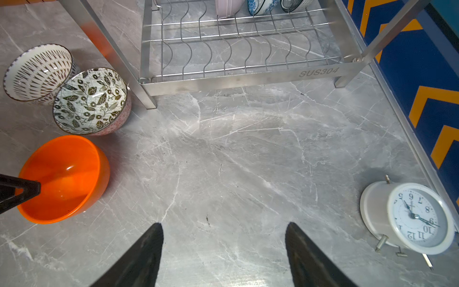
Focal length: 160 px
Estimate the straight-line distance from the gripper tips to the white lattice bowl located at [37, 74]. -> Around 44.7cm to the white lattice bowl located at [37, 74].
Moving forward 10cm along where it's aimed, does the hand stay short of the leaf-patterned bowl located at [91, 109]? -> yes
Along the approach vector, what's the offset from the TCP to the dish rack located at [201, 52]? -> 34.0cm more.
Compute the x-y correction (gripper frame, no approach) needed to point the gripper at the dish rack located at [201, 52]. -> The in-plane displacement from the gripper axis to the dish rack located at [201, 52] amounts to 5.5cm to the left and 9.1cm up.
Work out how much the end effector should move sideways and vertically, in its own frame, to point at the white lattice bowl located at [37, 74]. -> To line the gripper up with the white lattice bowl located at [37, 74] in its own frame, it should move 35.9cm to the left and 5.6cm up.
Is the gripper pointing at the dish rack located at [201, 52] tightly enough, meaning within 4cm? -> no
